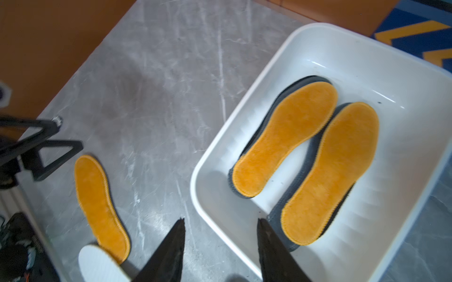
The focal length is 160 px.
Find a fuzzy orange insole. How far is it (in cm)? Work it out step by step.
Pixel: (347, 148)
Edge pixels: (296, 243), (370, 106)
Size in the image = √((370 − 296)² + (243 − 106)²) = 156 px
Real size ≈ 24.0 cm
Distance = focal length × real size ÷ size in the image = 160 × 24.0 ÷ 156 = 24.6 cm
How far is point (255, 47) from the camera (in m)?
0.36
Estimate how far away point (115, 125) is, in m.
0.39
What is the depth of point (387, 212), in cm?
20.8
